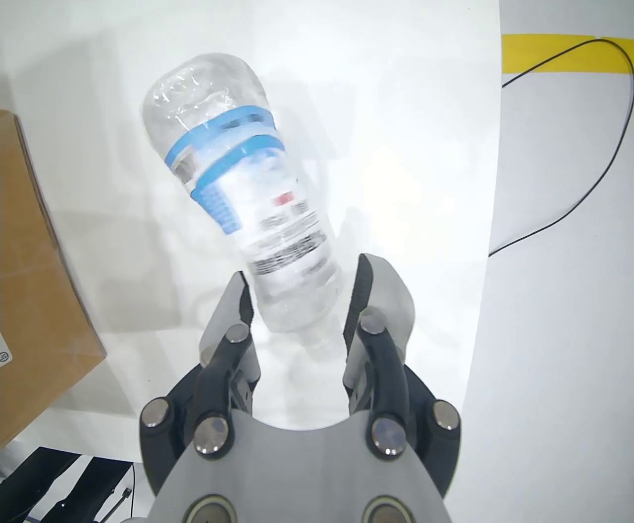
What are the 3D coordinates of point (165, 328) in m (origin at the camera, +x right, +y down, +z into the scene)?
(-0.135, 0.064, 0.223)

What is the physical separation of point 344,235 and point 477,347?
3.244 ft

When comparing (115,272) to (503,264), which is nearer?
(115,272)

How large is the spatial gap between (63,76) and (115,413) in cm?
34.5

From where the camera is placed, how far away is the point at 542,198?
0.696m

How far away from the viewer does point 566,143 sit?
63.9 cm

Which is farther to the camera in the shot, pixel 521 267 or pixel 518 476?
pixel 518 476

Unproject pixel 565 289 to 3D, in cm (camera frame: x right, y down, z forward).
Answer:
(88.4, 10.4, 78.8)

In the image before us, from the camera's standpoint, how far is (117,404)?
0.272 m

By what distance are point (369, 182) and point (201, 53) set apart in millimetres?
134

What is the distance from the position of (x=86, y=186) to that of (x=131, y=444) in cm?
32.3

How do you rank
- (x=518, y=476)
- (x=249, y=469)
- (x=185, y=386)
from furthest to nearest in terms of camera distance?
(x=518, y=476) > (x=185, y=386) > (x=249, y=469)

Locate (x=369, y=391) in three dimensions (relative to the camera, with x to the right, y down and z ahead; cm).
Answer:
(1.8, 4.0, 7.4)

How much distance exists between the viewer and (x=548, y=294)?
79.7 cm

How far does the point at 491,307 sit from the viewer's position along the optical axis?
828 millimetres

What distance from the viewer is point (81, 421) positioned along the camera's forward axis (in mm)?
293

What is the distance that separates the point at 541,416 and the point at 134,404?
1509mm

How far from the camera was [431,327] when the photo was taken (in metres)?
0.198

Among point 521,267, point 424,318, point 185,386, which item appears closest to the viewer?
point 185,386

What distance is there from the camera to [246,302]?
10.5 cm

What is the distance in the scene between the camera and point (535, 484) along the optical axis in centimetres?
113.8

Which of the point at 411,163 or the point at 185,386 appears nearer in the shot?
the point at 185,386

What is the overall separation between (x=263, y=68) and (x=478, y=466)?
1.709 metres
